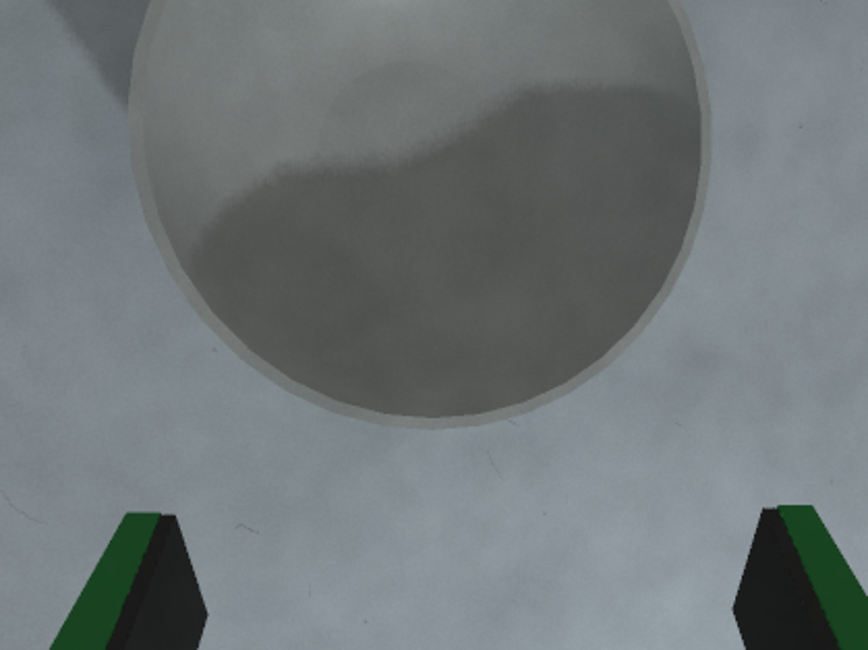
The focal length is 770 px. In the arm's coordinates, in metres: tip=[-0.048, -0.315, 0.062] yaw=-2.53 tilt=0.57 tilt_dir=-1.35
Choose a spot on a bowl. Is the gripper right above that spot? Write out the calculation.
Bowl: at (421, 152)
Spot straight below the gripper: (361, 391)
Error right in the image ≈ 0.019 m
Error up in the image ≈ 0.072 m
Image right, in the arm's axes = (cos(yaw), sin(yaw)) = (cos(-2.53), sin(-2.53)) = (-0.819, -0.574)
Image up, in the arm's axes = (-sin(yaw), cos(yaw)) = (0.574, -0.819)
Move = error right · image right + error up · image up = 0.019 · (-0.819, -0.574) + 0.072 · (0.574, -0.819) = (0.026, -0.070) m
New position = tip + move = (-0.048, -0.315) + (0.026, -0.070) = (-0.022, -0.385) m
Distance to move = √(0.026² + (-0.070)²) = 0.075 m
Lined up (within 0.02 m)? 0.075 ≥ 0.02, so no
